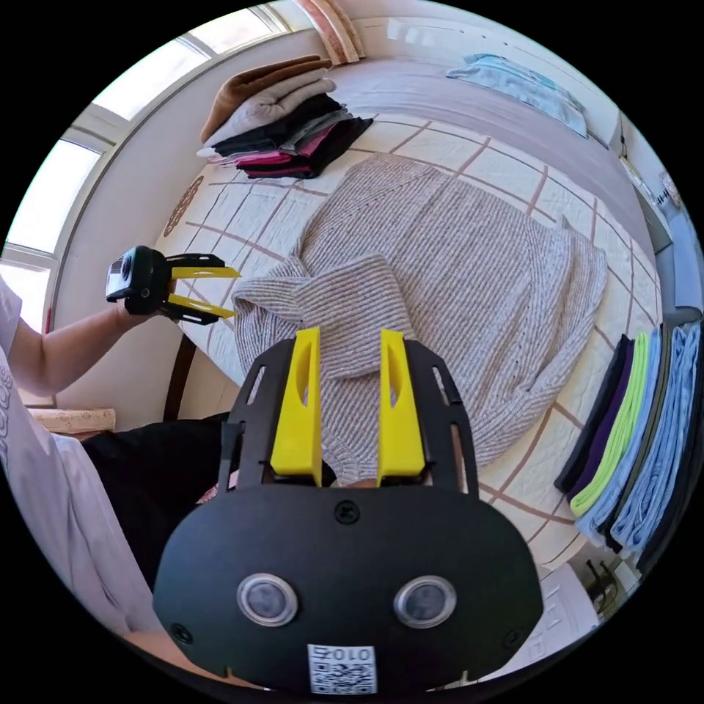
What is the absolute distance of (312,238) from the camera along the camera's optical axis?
32.5cm

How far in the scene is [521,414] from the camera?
209mm

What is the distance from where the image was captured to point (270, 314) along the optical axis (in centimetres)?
32.6

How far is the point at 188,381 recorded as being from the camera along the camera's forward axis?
1224 millimetres

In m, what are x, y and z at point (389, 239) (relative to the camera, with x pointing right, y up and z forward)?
(0.053, 0.188, 0.292)

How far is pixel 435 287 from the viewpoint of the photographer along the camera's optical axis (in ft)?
0.893

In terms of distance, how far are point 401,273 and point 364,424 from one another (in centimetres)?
23.3

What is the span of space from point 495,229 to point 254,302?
429 mm

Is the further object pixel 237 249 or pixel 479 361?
pixel 237 249

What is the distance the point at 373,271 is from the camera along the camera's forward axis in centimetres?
27.2

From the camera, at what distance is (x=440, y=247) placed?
0.896 feet

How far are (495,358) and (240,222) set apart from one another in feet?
1.979

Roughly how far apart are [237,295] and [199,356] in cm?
121.8

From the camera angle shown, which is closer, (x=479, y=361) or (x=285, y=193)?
(x=479, y=361)

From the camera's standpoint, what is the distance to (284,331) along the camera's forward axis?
31.8cm

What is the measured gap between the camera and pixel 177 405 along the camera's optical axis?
1.247 m

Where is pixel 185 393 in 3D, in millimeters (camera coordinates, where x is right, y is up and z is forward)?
(-1337, -288, 1240)

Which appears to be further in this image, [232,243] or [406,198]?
[232,243]

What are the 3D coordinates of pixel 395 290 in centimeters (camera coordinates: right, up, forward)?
(5.6, 9.4, 27.7)

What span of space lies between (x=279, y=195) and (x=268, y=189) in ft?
0.195

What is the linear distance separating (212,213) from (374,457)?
2.519ft
